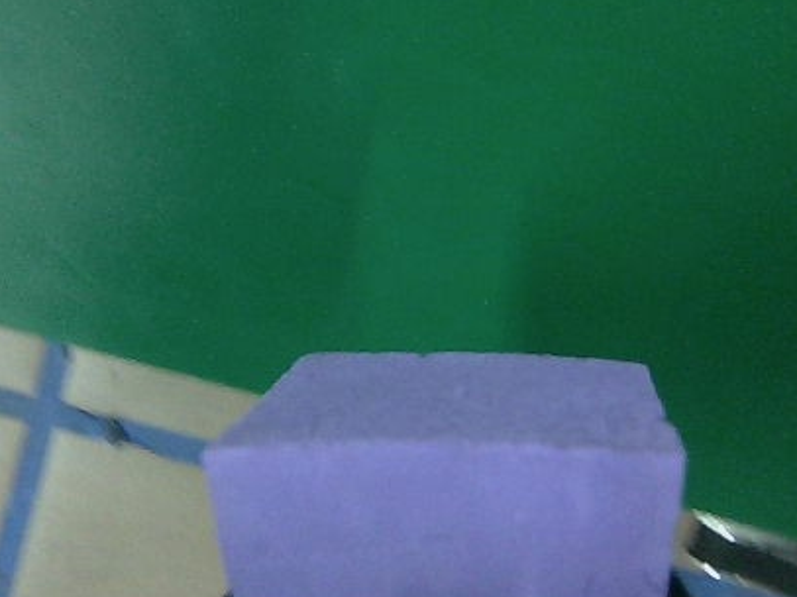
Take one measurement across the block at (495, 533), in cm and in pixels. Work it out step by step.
Actual span ~ 6.1 cm
Edge pixels: (218, 533), (672, 533)
Apparent span = 672 - 218 = 454 px
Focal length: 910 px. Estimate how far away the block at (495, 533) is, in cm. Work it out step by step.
Depth = focal length * actual span / apparent span = 910 * 6.1 / 454 = 12.2 cm
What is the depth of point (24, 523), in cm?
31.9
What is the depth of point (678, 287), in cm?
22.6
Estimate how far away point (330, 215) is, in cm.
22.7
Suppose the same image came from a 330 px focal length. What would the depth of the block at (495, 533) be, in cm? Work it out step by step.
Depth = focal length * actual span / apparent span = 330 * 6.1 / 454 = 4.4 cm
